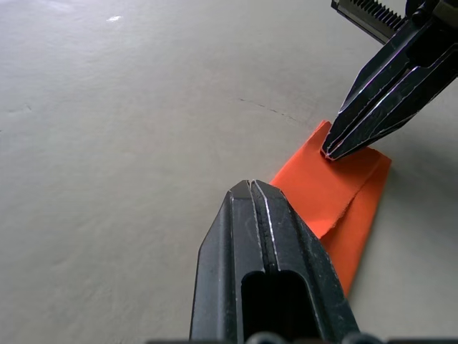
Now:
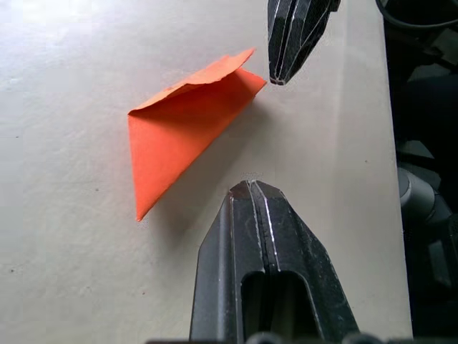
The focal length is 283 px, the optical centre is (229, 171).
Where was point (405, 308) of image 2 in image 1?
out of view
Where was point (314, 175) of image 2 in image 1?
out of view
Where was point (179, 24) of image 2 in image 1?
[256, 44]
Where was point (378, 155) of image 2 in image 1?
out of view
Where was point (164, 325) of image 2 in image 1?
out of view
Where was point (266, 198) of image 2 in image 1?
on the gripper
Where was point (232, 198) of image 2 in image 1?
on the gripper
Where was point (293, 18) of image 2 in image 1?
moved
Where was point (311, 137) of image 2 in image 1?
out of view
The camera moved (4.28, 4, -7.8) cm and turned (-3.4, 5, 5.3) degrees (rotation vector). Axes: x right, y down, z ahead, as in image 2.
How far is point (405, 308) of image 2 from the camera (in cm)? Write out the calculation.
In image 1: out of view, so can't triangulate
Estimated depth: about 14.5 cm
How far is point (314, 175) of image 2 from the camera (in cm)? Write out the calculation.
In image 1: out of view, so can't triangulate
Estimated depth: about 19.1 cm
